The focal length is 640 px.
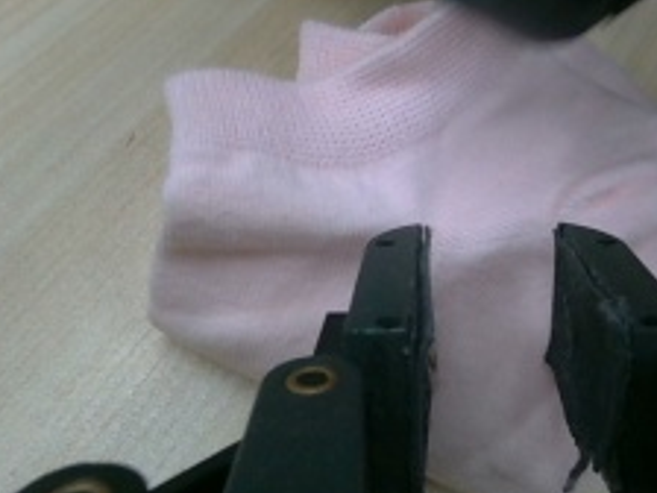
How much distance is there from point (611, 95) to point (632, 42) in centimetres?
4.5

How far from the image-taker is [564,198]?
0.365ft

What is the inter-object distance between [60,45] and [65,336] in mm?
67

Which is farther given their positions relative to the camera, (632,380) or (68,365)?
(68,365)

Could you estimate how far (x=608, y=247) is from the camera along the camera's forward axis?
8.7cm

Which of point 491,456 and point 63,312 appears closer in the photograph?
point 491,456

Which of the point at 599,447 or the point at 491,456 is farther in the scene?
the point at 491,456

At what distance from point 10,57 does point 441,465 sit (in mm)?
126

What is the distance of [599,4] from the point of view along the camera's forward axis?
0.087 meters

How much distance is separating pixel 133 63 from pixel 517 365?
0.357ft

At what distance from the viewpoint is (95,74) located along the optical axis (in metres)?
0.151

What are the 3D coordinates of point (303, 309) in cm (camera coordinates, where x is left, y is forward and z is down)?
(0.4, 10.6, 1.0)

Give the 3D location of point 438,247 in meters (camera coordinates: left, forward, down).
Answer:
(-0.018, 0.100, 0.000)

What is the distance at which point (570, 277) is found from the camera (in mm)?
88

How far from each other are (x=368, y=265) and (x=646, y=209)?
0.061 metres

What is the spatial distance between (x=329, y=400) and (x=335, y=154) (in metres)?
0.054

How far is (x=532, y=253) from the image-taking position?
0.337 feet

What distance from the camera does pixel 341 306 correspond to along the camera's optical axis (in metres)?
0.105

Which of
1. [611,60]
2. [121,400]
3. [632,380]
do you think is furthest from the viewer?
[611,60]

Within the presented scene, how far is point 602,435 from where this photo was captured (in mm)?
73

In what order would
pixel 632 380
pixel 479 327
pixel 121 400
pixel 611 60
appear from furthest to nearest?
1. pixel 611 60
2. pixel 121 400
3. pixel 479 327
4. pixel 632 380

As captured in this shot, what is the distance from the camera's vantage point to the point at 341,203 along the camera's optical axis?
10.4 centimetres

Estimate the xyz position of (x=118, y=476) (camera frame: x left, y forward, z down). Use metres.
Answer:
(0.019, 0.062, 0.021)
